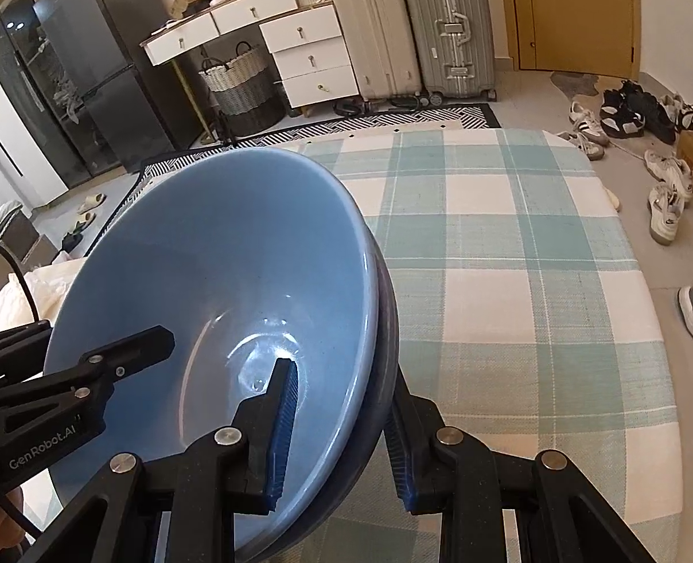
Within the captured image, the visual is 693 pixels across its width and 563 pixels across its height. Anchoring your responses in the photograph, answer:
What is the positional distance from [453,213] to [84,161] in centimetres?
295.7

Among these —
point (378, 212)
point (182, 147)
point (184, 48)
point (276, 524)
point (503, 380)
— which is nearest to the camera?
point (276, 524)

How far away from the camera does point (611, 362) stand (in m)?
0.228

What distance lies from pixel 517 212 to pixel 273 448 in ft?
1.205

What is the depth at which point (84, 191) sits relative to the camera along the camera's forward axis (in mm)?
2261

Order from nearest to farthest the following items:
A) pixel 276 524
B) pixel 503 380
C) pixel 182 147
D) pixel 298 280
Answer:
pixel 276 524
pixel 298 280
pixel 503 380
pixel 182 147

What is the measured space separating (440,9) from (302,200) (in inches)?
62.83

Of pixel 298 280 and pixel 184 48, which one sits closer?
pixel 298 280

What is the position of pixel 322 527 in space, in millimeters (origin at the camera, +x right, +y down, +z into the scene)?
(-16, 180, 211)

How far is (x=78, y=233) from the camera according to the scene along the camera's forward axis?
1.766m

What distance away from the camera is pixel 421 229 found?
1.228 ft

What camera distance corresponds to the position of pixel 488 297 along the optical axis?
0.989 ft

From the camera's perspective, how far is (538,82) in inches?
61.17

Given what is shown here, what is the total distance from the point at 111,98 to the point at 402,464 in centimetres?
243.0

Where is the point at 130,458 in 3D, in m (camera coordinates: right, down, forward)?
(-0.049, 0.041, 0.062)

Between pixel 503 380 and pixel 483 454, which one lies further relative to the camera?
pixel 503 380

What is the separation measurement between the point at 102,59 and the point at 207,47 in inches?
26.27

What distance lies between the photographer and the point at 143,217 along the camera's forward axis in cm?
17.0

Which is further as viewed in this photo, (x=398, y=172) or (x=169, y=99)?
(x=169, y=99)

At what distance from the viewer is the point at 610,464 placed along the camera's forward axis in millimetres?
180

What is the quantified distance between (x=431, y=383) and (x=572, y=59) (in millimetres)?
2391

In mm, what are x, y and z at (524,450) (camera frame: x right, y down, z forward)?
(130, 122, 211)

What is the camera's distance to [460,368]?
0.269m
